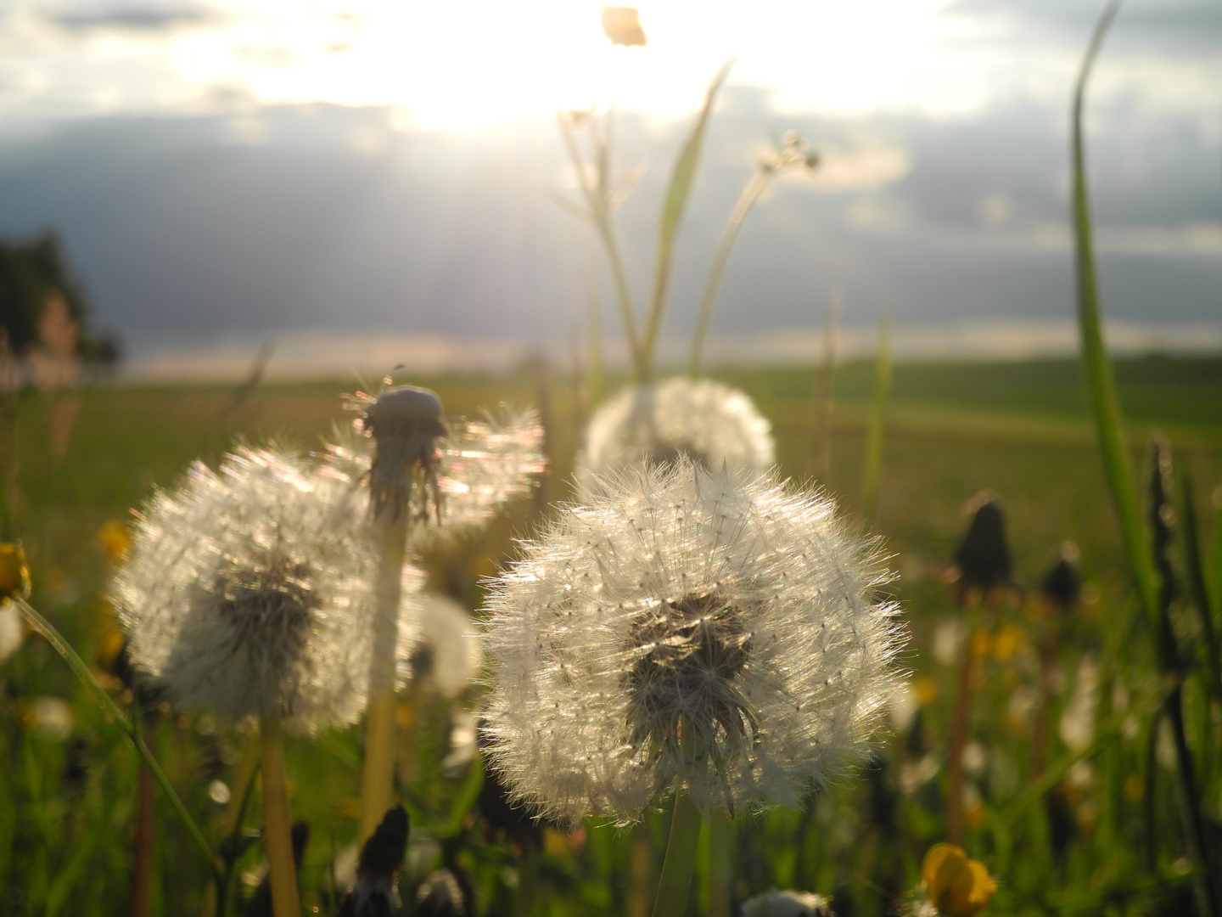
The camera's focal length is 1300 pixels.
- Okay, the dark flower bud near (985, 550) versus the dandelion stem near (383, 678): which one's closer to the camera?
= dandelion stem
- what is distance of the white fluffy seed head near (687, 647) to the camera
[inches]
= 5.9
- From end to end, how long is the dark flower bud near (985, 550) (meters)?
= 0.019
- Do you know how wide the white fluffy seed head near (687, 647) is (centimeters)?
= 4.8
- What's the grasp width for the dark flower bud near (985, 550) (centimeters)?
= 1.1
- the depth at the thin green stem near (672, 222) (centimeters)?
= 24.8
